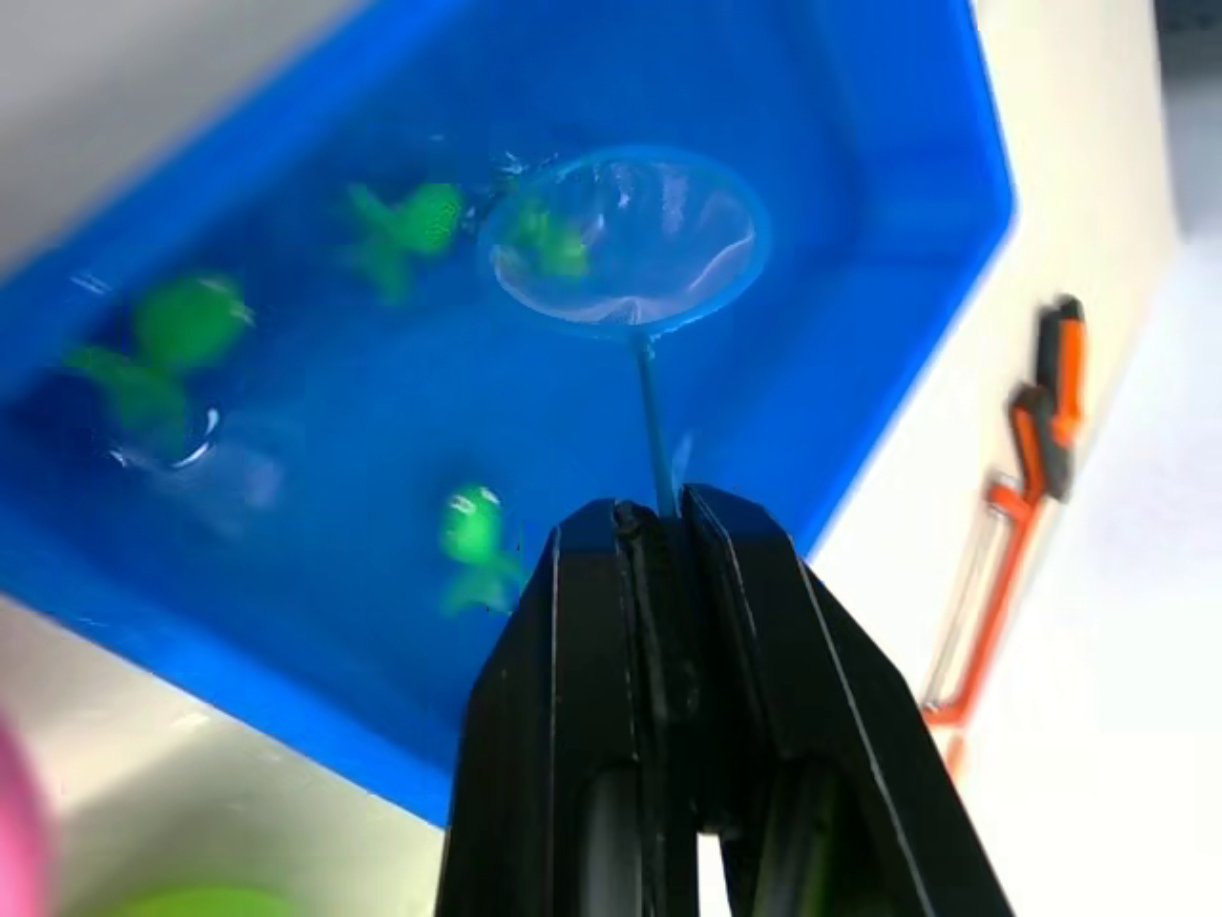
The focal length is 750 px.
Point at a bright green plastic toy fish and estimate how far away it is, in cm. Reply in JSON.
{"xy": [417, 228], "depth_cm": 18.9}
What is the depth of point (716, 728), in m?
0.07
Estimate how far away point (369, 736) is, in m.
0.14
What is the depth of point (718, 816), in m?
0.07
